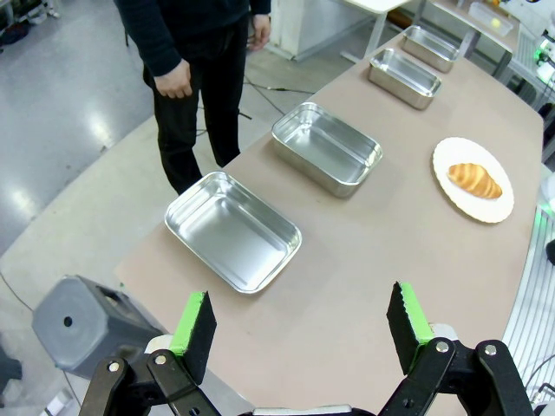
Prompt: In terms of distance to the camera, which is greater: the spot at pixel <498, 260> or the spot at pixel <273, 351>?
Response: the spot at pixel <498, 260>

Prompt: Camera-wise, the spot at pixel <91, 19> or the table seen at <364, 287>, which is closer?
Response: the table seen at <364, 287>

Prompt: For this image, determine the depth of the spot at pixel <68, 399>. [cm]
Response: about 96.8 centimeters

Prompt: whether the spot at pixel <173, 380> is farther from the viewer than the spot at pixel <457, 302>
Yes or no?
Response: no

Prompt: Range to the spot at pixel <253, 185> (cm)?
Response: about 55.1 centimeters

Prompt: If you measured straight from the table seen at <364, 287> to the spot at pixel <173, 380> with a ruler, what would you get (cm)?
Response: about 43.0 centimeters

